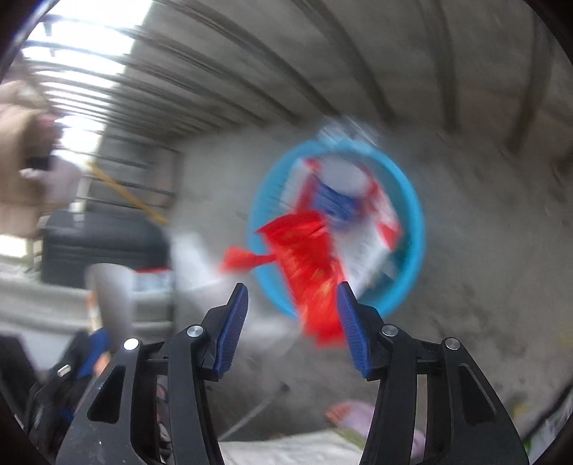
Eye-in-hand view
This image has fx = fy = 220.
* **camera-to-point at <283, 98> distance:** 514 mm
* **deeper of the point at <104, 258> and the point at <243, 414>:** the point at <104, 258>
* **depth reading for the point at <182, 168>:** 1073 mm
